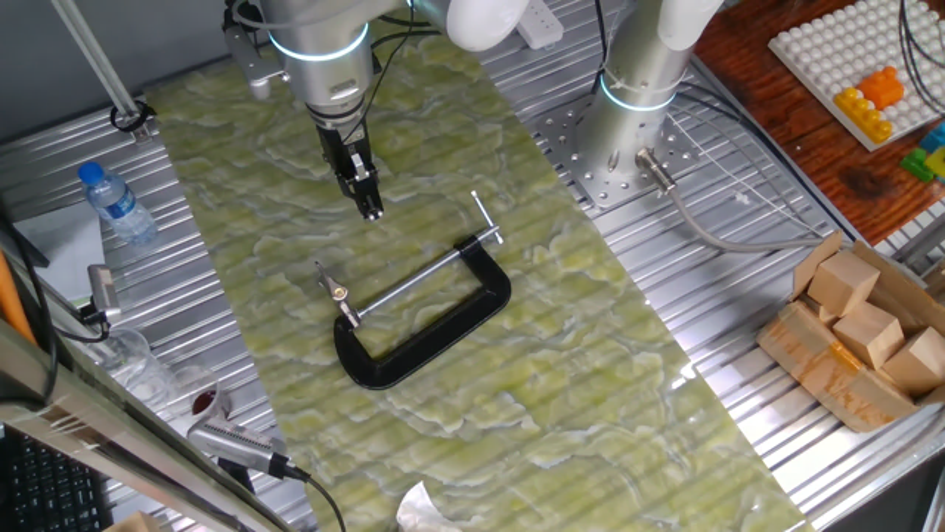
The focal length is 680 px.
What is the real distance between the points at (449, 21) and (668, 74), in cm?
50.7
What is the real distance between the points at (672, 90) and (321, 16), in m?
0.628
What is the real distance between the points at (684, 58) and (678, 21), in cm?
10.1
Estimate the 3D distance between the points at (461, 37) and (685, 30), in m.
0.446
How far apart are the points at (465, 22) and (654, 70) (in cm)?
48.1
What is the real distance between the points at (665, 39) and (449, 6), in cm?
45.1
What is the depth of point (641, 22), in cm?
95.8
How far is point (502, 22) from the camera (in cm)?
64.9
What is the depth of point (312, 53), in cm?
67.1
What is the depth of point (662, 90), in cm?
105.0
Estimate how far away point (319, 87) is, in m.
0.714
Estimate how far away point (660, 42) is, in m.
0.961
